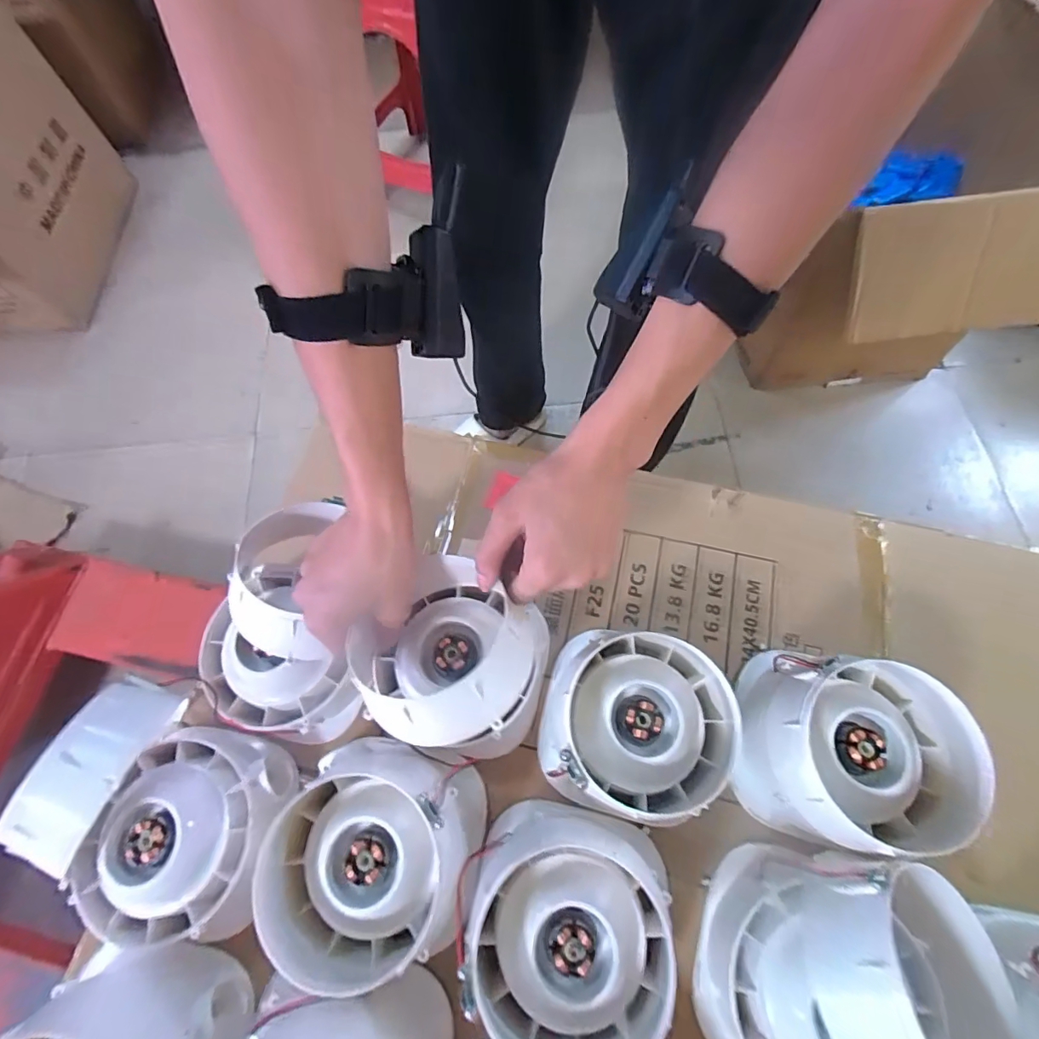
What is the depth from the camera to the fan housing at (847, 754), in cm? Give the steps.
Edges: (730, 778), (996, 777)
Physical size parallel to the image plane: about 19.0 cm
Size in the image = sqrt((996 - 730)^2 + (778 - 777)^2) = 266 px
Focal length: about 510 px
Distance = focal length * physical size / size in the image = 510 * 19.0 / 266 = 36.4 cm
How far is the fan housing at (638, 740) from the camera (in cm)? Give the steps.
Edges: (539, 728), (741, 728)
Physical size parallel to the image plane: about 15.2 cm
Size in the image = 741 - 539 = 202 px
Distance = focal length * physical size / size in the image = 510 * 15.2 / 202 = 38.4 cm
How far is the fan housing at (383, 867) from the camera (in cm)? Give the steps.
Edges: (363, 738), (363, 995)
Physical size parallel to the image plane: about 18.0 cm
Size in the image = 995 - 738 = 257 px
Distance = focal length * physical size / size in the image = 510 * 18.0 / 257 = 35.7 cm
